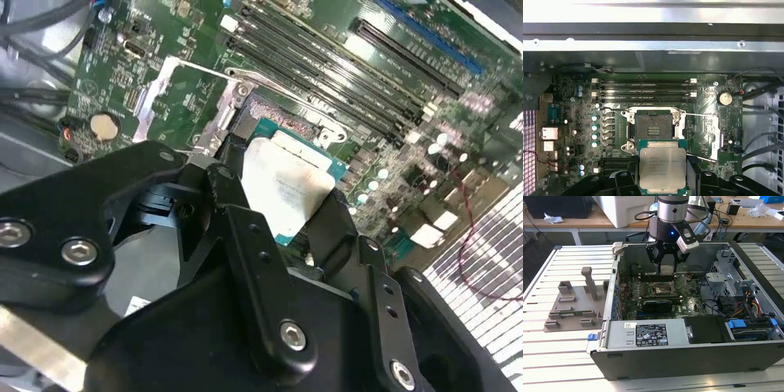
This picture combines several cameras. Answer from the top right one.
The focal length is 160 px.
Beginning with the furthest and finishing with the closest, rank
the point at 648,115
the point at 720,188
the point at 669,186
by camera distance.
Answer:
1. the point at 648,115
2. the point at 669,186
3. the point at 720,188

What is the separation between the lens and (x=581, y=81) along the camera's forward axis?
0.850 feet

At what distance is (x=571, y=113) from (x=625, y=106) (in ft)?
0.288

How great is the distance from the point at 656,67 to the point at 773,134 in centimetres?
23.2

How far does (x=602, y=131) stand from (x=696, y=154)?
155 millimetres

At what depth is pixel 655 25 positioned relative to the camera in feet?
0.350

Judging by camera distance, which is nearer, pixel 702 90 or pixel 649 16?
pixel 649 16

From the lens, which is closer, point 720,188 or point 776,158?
point 720,188

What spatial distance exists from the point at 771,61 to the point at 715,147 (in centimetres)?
12.1

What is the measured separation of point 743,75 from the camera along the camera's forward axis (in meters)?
0.272

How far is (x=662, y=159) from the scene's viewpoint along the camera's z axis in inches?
5.86

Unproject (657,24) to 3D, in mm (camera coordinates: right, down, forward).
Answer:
(3, -50, 107)

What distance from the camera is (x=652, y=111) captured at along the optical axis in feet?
0.843

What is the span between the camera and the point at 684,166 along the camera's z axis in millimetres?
149

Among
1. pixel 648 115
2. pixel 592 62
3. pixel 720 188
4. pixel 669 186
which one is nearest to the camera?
pixel 720 188

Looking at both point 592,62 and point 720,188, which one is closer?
point 720,188

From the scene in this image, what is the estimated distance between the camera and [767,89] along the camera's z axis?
0.872 feet

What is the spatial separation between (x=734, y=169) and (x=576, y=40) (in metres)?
0.284

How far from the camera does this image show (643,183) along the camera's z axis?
14.8 centimetres

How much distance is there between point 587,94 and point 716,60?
19.6cm

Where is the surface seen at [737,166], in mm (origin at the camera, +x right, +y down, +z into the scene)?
(137, 106, 259)

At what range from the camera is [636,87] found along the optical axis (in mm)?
258

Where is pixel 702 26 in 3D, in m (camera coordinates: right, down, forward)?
(0.033, -0.049, 0.107)
